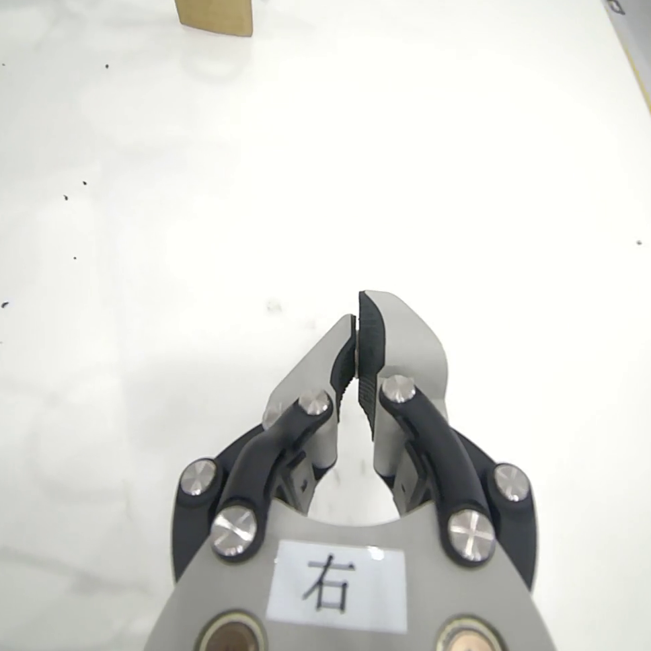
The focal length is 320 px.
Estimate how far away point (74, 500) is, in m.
0.136
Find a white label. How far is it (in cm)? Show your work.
Location: (321, 584)
Endpoints: (272, 581), (406, 591)
Size in pixels = sqrt((406 - 272)^2 + (591 - 581)^2) = 134 px
True size: about 2.2 cm
Distance = focal length * true size / size in pixels = 320 * 2.2 / 134 = 5.3 cm
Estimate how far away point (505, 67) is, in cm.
24.1
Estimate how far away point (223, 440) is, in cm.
15.3
